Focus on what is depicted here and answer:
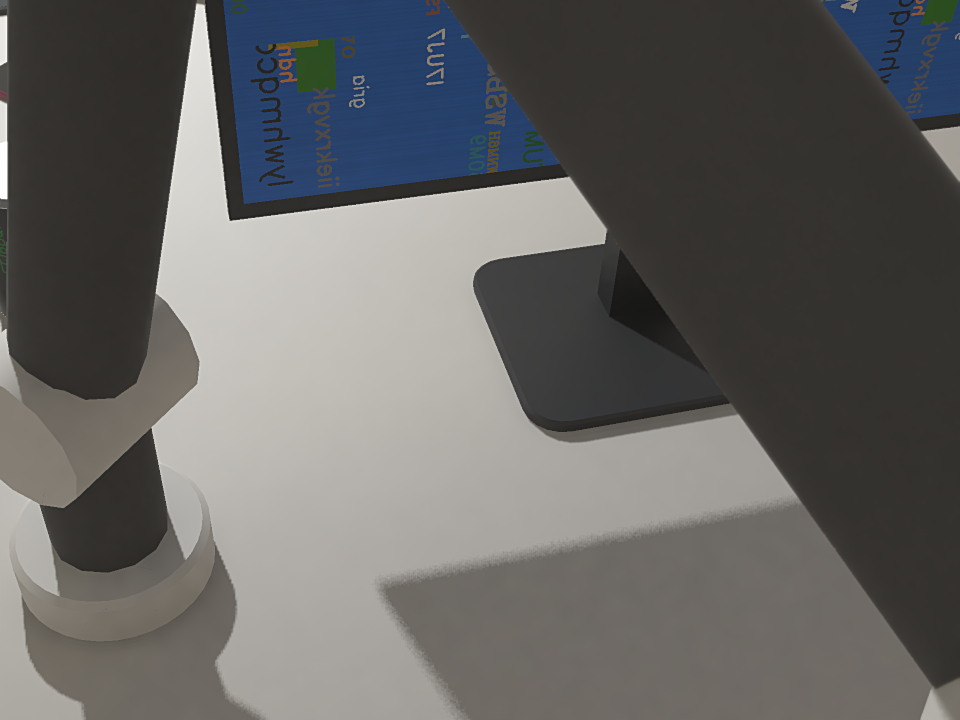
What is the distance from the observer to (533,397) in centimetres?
83.0

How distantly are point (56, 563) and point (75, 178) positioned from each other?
287 millimetres

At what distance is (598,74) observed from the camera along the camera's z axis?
25.0cm

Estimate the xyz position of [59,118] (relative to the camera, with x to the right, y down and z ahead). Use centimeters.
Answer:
(-15.0, -8.6, 45.4)

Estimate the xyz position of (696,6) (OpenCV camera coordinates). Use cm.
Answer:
(4.1, -6.8, 24.4)

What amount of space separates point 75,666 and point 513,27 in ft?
1.75

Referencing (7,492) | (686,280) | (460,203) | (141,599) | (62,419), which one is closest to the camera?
(686,280)

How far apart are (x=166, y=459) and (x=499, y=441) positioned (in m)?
0.21

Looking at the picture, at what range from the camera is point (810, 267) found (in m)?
0.24

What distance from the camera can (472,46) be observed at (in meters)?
0.70

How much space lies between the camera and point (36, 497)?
624 millimetres

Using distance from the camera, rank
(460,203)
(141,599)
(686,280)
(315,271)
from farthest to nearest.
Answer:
(460,203)
(315,271)
(141,599)
(686,280)

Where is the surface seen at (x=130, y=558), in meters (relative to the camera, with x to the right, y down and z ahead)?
(-0.188, 0.107, 0.685)

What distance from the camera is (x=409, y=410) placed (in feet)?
2.73

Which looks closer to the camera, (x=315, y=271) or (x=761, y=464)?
(x=761, y=464)

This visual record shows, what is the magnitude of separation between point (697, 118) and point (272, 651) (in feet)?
1.71

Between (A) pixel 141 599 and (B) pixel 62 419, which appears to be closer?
(B) pixel 62 419

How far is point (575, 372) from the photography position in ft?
2.79

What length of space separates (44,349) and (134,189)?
0.11 m

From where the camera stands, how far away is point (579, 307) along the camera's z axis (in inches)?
35.27

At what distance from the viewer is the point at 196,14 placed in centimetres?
117.9

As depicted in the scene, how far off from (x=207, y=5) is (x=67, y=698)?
1.199 ft

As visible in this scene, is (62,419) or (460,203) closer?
(62,419)
